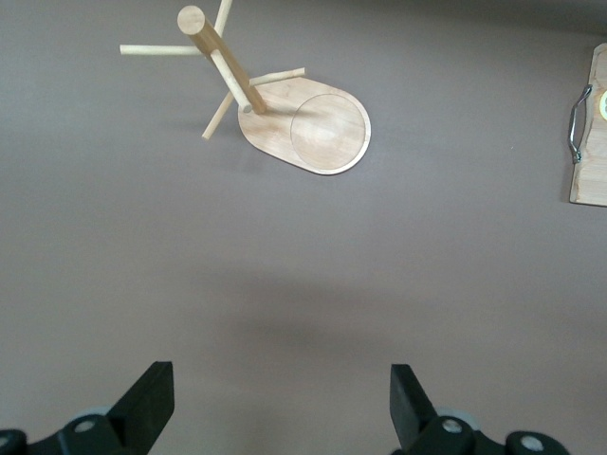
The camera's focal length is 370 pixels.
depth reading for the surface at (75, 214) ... 64 centimetres
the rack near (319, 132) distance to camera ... 59 centimetres
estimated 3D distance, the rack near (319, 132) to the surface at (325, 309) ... 29 centimetres
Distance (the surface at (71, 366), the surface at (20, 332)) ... 11 centimetres
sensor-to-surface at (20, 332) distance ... 66 centimetres
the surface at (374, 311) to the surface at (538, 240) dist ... 29 centimetres
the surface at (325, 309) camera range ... 62 centimetres
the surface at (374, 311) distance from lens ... 61 centimetres
